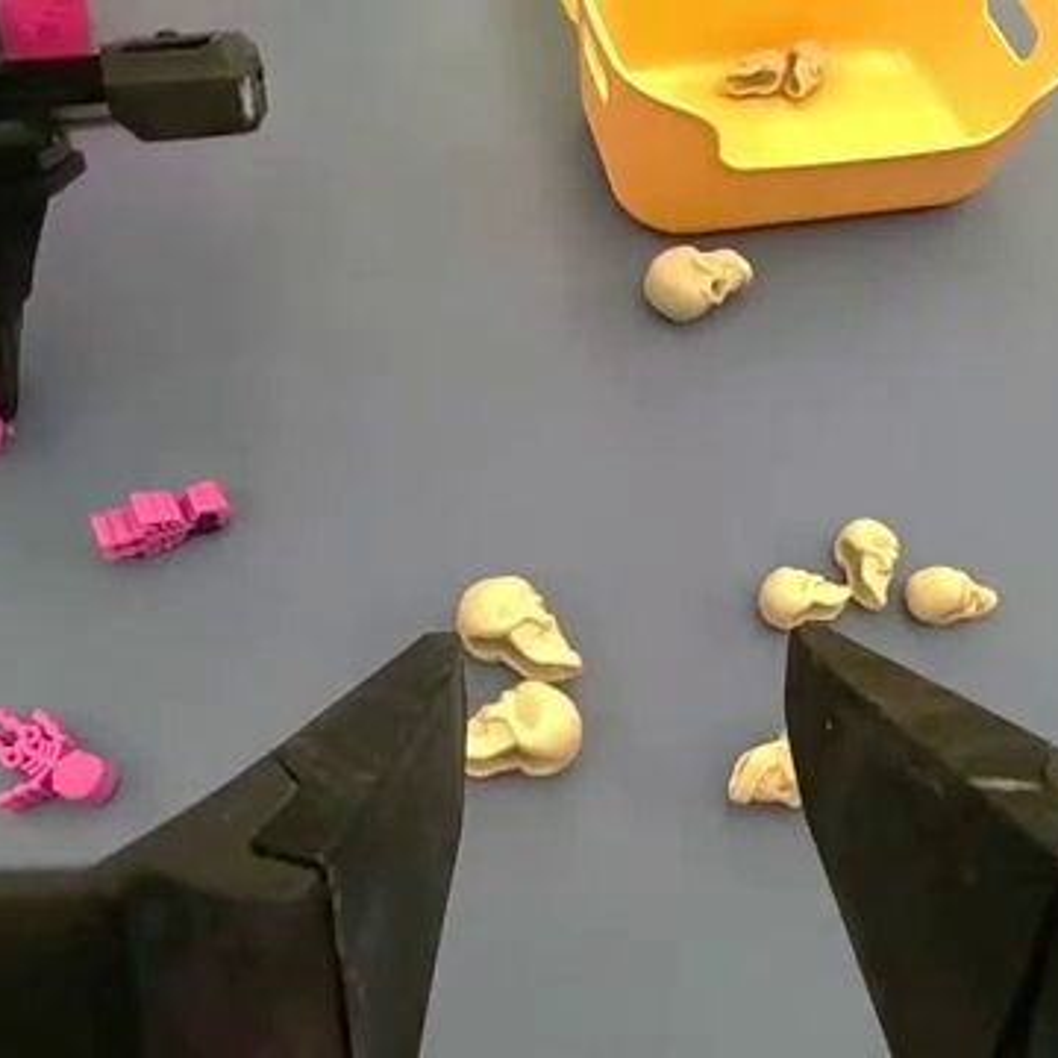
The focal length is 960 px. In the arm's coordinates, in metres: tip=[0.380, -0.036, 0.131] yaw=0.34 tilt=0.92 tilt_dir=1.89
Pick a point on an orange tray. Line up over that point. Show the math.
Orange tray: pixel (721, 163)
Going straight down, the gripper lands at: (559, 907)
Offset right in the image ≈ 0.048 m
Offset up in the image ≈ 0.202 m
Image right, in the arm's axes = (cos(yaw), sin(yaw)) = (cos(0.34), sin(0.34)) = (0.943, 0.333)
Image up, in the arm's axes = (-sin(yaw), cos(yaw)) = (-0.333, 0.943)
Move = offset right · image right + offset up · image up = 0.048 · (0.943, 0.333) + 0.202 · (-0.333, 0.943) = (-0.022, 0.206) m
Goal = tip + move = (0.380, -0.036) + (-0.022, 0.206) = (0.358, 0.170) m
Length of the move = √((-0.022)² + 0.206²) = 0.207 m
Lined up before moving (within 0.02 m)? 0.207 ≥ 0.02, so no
